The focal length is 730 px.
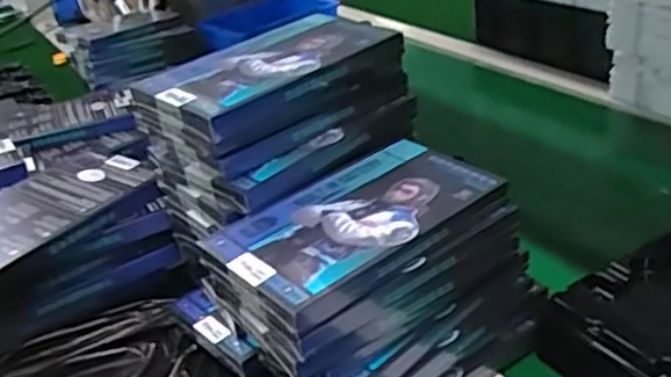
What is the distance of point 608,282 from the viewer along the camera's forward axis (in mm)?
496

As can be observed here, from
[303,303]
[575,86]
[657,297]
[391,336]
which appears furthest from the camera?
[575,86]

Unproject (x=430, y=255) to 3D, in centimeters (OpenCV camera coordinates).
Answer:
(5.4, 3.8, 41.2)

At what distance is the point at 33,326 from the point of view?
1.711 feet

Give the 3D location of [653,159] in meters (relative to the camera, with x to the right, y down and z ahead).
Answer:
(0.358, -0.033, 0.816)

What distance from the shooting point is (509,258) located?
46.8 centimetres

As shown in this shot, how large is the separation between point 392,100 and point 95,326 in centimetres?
27.5

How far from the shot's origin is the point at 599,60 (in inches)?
34.03

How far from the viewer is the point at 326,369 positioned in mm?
392

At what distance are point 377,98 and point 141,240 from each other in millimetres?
204

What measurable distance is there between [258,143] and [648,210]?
52.2 cm

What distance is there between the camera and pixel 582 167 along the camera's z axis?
848 millimetres

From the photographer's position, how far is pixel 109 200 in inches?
20.85

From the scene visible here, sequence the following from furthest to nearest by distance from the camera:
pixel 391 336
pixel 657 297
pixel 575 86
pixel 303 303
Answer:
pixel 575 86, pixel 657 297, pixel 391 336, pixel 303 303

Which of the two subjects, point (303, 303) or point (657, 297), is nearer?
point (303, 303)

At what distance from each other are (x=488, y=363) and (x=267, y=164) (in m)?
0.198

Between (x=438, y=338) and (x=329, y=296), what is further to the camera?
(x=438, y=338)

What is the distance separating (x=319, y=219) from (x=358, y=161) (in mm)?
71

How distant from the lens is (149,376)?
516mm

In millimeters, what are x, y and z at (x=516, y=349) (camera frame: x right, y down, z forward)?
(124, 111, 500)

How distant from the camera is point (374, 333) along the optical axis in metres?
0.407

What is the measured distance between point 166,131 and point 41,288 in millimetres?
144

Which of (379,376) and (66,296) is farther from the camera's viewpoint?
(66,296)
